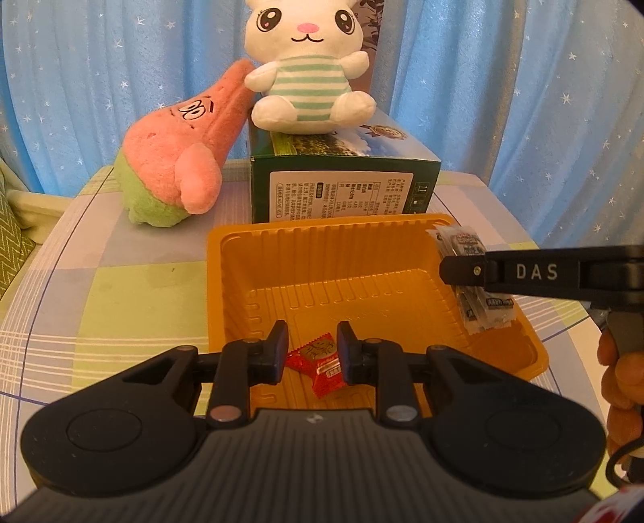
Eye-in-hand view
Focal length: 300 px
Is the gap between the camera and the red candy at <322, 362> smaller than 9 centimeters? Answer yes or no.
No.

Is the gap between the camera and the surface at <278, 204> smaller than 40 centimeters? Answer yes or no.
Yes.

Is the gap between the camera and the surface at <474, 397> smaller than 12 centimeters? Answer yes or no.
Yes.

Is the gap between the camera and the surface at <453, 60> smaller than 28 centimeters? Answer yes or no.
No.

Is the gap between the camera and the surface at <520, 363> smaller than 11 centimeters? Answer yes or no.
No.

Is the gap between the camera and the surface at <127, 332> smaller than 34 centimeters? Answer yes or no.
Yes.

